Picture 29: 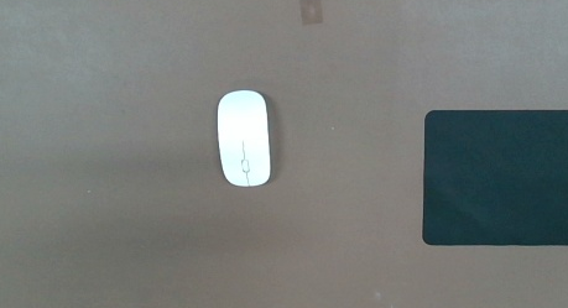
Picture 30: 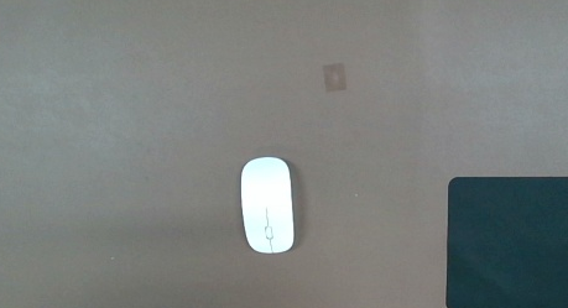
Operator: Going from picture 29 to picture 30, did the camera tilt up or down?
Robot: Up.
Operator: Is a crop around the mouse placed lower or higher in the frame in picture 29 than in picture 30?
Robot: Higher.
